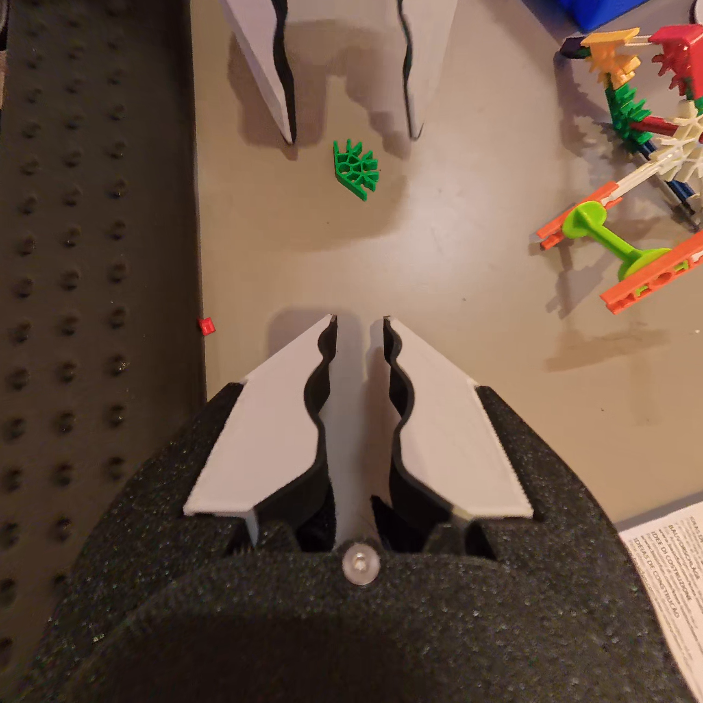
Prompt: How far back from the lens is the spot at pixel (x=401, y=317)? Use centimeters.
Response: 17.0cm

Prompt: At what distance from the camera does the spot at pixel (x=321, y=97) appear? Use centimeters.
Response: 19.7cm

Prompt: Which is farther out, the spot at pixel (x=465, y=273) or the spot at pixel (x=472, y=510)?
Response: the spot at pixel (x=465, y=273)

